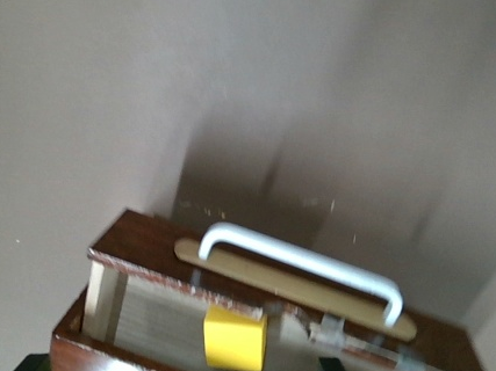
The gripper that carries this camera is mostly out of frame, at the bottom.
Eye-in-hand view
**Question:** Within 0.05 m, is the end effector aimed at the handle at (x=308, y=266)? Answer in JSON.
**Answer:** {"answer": false}

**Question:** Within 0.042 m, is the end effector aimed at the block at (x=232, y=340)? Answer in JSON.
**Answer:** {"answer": false}

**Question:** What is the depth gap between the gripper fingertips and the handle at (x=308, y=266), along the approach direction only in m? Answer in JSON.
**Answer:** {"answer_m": 0.189}

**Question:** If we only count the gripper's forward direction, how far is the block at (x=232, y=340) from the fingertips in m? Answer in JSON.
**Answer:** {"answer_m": 0.209}

